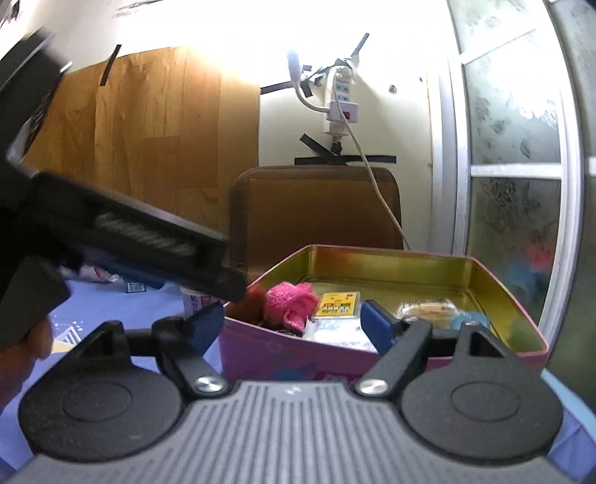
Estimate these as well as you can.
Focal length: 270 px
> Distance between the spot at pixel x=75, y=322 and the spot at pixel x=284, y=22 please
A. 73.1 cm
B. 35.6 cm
A. 73.1 cm
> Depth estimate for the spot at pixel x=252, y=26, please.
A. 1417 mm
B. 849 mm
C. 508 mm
C. 508 mm
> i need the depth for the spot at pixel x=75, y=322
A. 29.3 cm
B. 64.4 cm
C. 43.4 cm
A. 29.3 cm
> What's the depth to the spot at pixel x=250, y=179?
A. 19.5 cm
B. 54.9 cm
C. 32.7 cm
B. 54.9 cm
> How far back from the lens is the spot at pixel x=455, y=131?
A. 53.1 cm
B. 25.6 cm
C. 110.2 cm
A. 53.1 cm
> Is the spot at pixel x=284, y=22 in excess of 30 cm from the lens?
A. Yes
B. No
A. Yes
